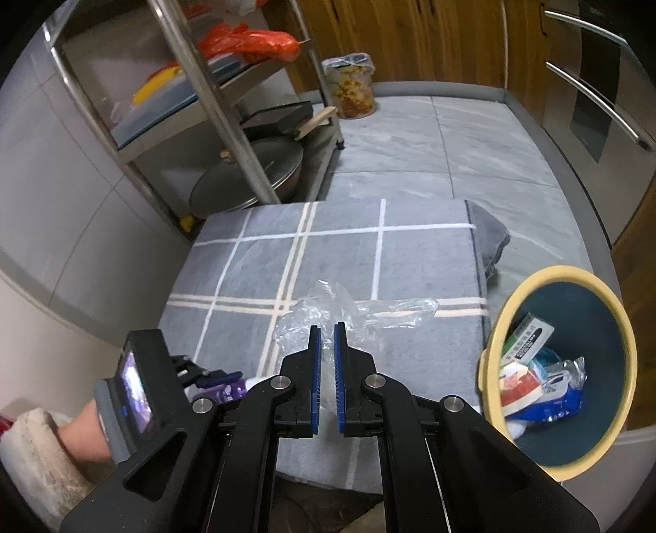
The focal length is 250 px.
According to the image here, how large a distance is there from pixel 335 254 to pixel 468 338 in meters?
0.212

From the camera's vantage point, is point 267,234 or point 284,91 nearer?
point 267,234

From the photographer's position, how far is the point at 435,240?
0.328 metres

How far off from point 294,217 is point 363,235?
131 millimetres

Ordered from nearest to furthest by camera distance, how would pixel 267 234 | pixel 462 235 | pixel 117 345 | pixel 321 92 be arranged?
pixel 462 235 → pixel 267 234 → pixel 117 345 → pixel 321 92

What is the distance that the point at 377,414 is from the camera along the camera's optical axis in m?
0.070

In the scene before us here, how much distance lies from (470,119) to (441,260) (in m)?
1.020

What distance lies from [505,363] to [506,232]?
23.9cm

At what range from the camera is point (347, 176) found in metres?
0.818

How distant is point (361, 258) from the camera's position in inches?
13.65

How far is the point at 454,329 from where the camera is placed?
0.848ft

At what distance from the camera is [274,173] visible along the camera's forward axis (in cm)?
52.3

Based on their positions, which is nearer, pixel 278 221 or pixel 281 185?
pixel 278 221

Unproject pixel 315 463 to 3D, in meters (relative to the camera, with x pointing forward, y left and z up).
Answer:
(0.218, 0.015, -0.210)

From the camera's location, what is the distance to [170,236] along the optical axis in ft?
2.156

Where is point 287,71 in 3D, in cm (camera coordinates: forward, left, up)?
(110.6, 23.8, 114.9)

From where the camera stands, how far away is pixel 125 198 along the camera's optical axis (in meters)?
0.487

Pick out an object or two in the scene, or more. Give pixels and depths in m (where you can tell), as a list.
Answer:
- orange bag (250, 42)
- steel rack (230, 122): 0.323 m
- bottle (230, 391): 0.257 m
- lidded pan (222, 183): 0.578 m
- crumpled clear plastic bag (328, 308)
